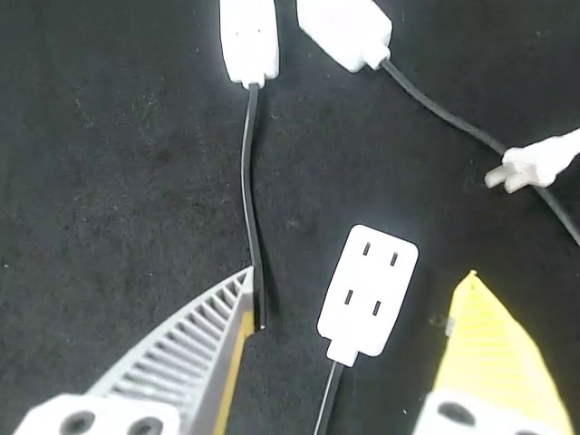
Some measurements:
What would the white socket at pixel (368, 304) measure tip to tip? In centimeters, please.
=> 5.6 cm
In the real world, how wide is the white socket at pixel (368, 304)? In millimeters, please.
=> 29 mm
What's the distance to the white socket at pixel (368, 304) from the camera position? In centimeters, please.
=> 16.4 cm
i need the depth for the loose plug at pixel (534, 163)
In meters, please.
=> 0.174 m
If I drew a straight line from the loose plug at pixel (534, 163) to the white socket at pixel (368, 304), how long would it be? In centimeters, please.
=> 9.2 cm
